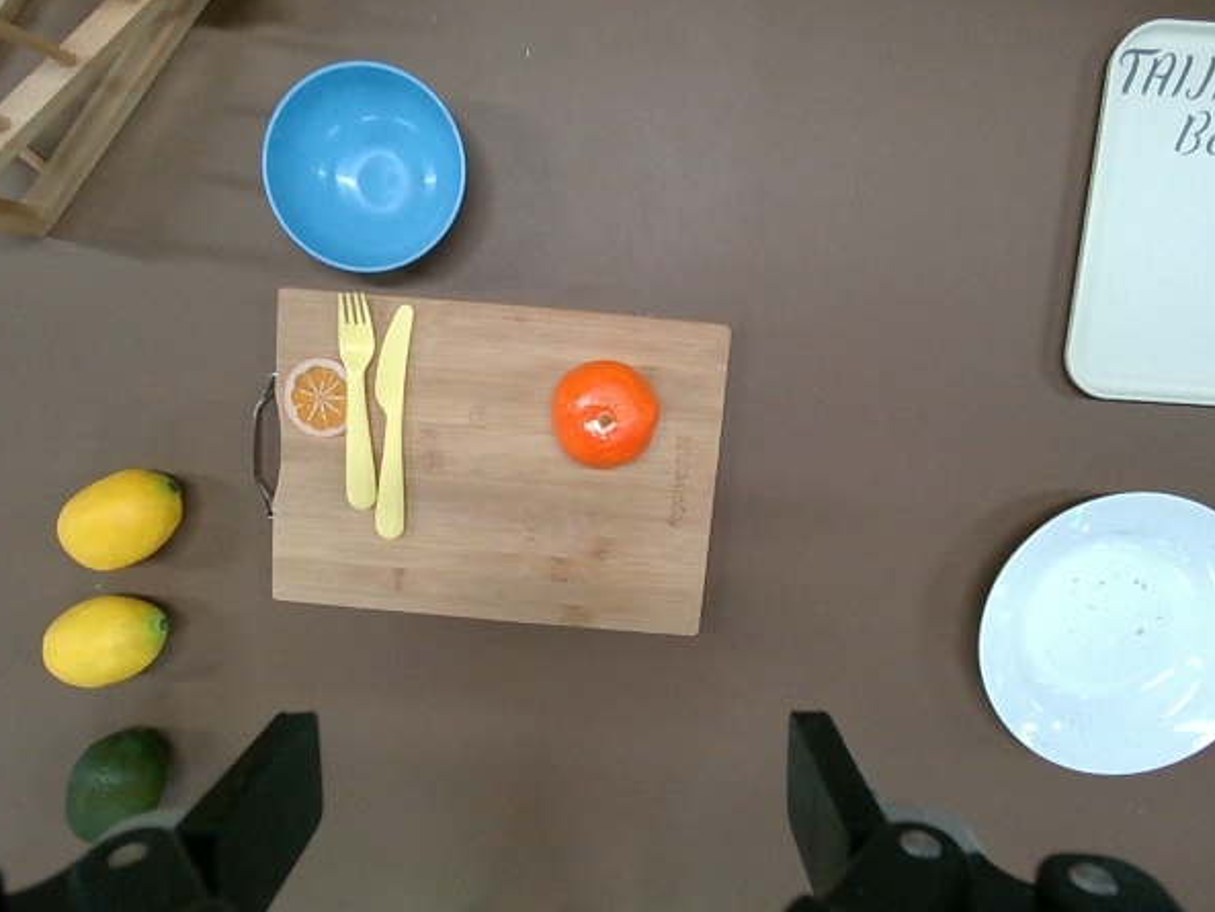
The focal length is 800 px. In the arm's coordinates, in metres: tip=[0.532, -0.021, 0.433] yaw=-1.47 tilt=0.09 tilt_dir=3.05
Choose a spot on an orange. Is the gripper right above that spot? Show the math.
Orange: at (607, 412)
Where the gripper would land: (601, 421)
Gap right in the picture ≈ 0.005 m
Gap up in the picture ≈ 0.006 m
Picture right, in the arm's axes = (cos(yaw), sin(yaw)) = (cos(-1.47), sin(-1.47)) = (0.101, -0.995)
Picture up, in the arm's axes = (-sin(yaw), cos(yaw)) = (0.995, 0.101)
Move = gap right * picture right + gap up * picture up = 0.005 * (0.101, -0.995) + 0.006 * (0.995, 0.101) = (0.006, -0.004) m
New position = tip + move = (0.532, -0.021) + (0.006, -0.004) = (0.538, -0.025) m
Distance to move = sqrt(0.006^2 + (-0.004)^2) = 0.007 m
Lined up (within 0.02 m)? 0.007 < 0.02, so yes
